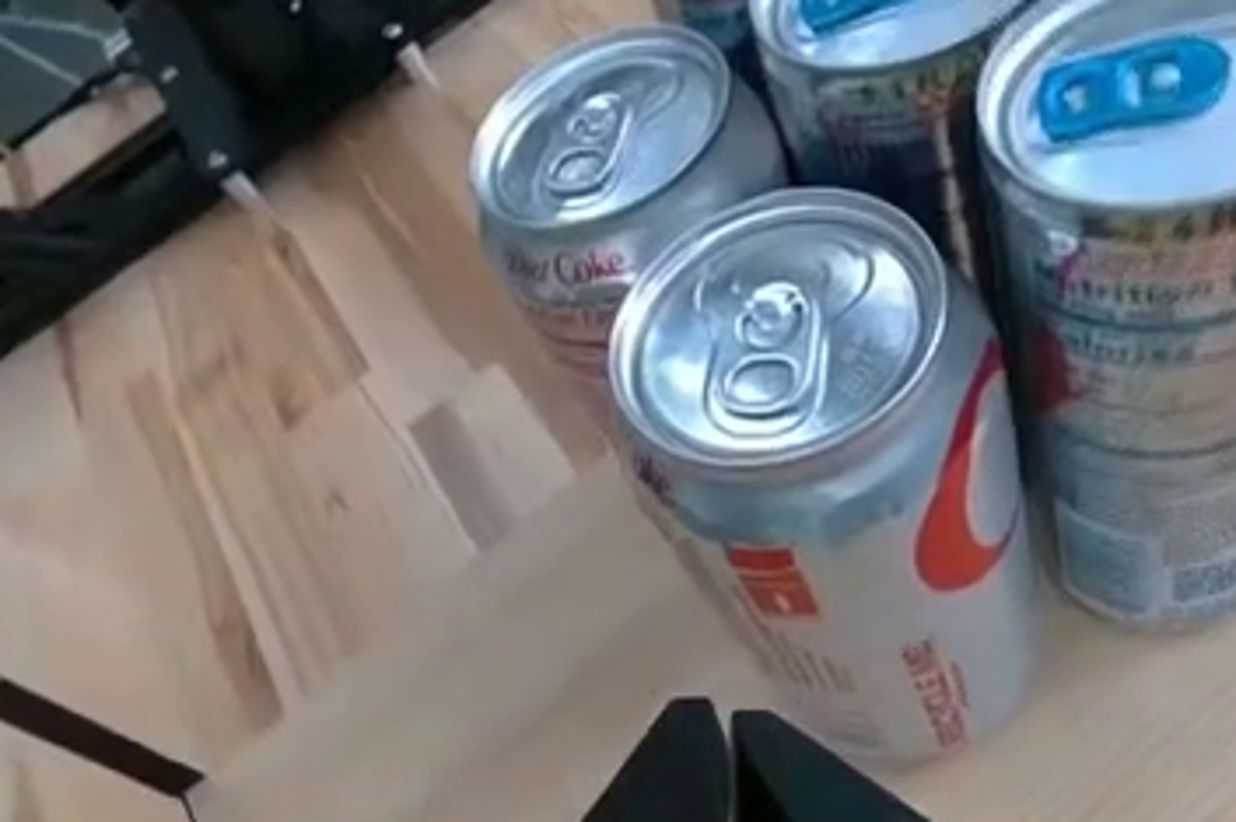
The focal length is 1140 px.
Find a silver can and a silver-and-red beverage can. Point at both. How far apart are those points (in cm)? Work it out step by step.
Silver can: at (1174, 96), depth: about 15.6 cm
Silver-and-red beverage can: at (625, 145), depth: about 21.3 cm
Offset across the image: about 7.8 cm
Depth offset = 21.3 - 15.6 = 5.7 cm
Distance = sqrt(offset across the image^2 + depth offset^2) = sqrt(7.8^2 + 5.7^2) = 9.7 cm
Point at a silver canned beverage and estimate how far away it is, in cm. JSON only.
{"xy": [810, 390], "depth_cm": 17.0}
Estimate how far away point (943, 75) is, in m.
0.18
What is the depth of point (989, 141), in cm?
16.5
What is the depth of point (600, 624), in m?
0.31
